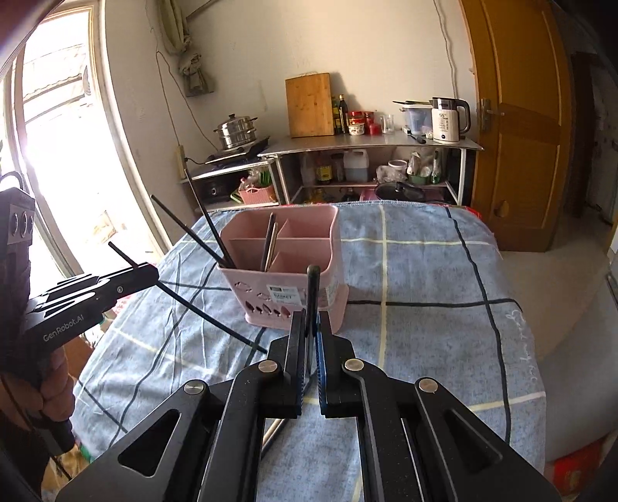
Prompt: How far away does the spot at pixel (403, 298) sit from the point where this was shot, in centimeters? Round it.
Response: approx. 32 centimeters

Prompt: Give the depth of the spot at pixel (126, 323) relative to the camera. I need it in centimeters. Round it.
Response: approx. 38 centimeters

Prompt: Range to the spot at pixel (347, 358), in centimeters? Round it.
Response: approx. 9 centimeters

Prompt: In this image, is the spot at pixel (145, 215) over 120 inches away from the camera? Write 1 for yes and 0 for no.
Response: 0

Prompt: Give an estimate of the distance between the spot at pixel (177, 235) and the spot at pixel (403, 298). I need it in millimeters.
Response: approx. 1581 millimeters

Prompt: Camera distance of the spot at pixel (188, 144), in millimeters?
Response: approx. 1411 millimeters

